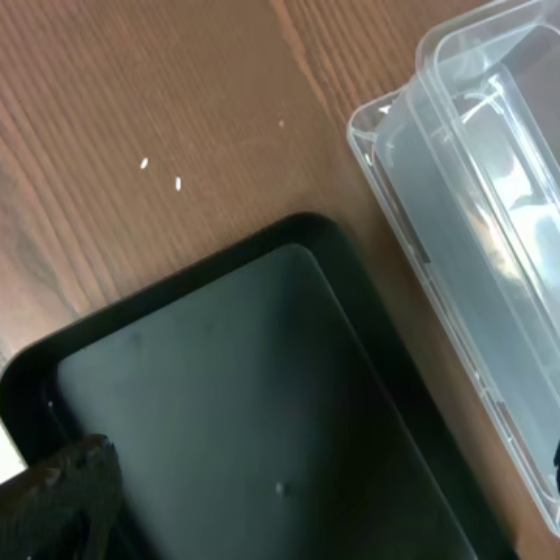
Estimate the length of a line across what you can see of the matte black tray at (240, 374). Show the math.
True size ~ 18.9 cm
Edge pixels: (116, 533), (417, 374)
Size in pixels = sqrt((417 - 116)**2 + (533 - 374)**2) = 340 px
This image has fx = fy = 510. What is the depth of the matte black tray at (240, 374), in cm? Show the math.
Distance from the camera = focal length * true size / size in pixels = 510 * 18.9 / 340 = 28.4 cm
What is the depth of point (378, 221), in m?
0.333
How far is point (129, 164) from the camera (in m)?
0.290
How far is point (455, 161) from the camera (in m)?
0.249
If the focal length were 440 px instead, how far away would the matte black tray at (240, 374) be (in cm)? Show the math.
Distance from the camera = focal length * true size / size in pixels = 440 * 18.9 / 340 = 24.5 cm
